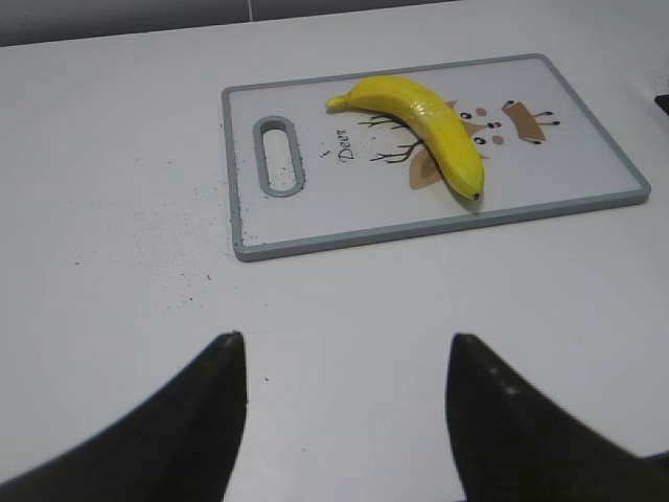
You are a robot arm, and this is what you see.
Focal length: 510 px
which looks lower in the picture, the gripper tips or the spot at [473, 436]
The spot at [473, 436]
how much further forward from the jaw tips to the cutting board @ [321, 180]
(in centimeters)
Approx. 34.7 cm
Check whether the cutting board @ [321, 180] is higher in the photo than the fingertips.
Yes
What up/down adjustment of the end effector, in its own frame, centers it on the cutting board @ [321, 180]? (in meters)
Down 0.042 m
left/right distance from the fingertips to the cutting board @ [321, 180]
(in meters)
Left 0.019 m
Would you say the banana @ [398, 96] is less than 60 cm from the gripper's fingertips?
Yes
